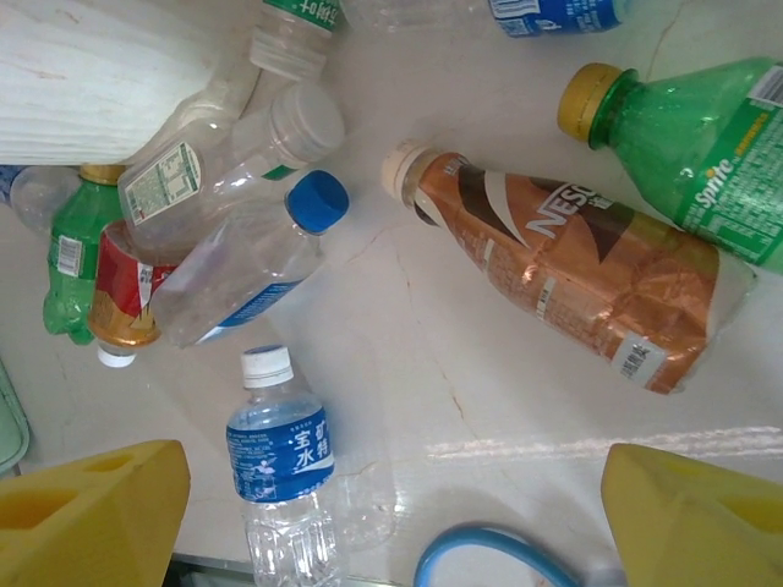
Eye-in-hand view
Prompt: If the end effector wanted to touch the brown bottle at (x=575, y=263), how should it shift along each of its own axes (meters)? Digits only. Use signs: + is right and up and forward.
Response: [0.066, 0.004, 0.093]

